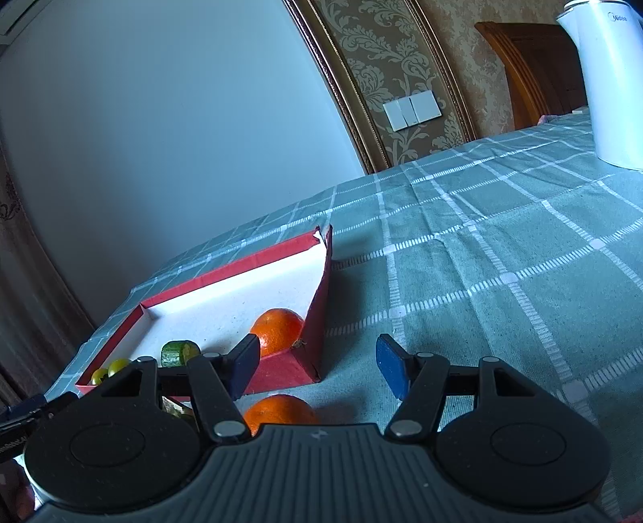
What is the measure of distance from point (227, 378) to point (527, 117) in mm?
1161

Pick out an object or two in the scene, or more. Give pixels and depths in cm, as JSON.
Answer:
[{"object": "loose orange", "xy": [277, 410], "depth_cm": 13.6}]

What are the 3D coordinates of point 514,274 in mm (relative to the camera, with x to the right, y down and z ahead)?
(146, 4, 190)

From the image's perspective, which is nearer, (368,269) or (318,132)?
(368,269)

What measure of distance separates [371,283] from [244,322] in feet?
0.444

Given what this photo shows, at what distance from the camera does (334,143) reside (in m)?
0.871

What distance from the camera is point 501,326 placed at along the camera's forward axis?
15.8 centimetres

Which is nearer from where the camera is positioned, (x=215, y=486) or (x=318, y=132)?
(x=215, y=486)

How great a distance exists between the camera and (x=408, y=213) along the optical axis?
0.369 m

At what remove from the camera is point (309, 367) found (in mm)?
185

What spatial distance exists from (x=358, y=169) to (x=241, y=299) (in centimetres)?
69.4

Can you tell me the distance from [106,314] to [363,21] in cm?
140.6

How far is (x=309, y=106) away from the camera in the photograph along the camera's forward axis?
32.25 inches

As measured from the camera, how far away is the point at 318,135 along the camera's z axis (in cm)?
85.7

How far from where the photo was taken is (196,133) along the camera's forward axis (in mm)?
819

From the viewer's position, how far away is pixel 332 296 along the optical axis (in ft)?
0.909

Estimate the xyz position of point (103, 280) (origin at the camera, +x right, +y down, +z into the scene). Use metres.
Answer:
(-0.842, 0.044, 0.957)

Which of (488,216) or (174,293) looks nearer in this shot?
(488,216)
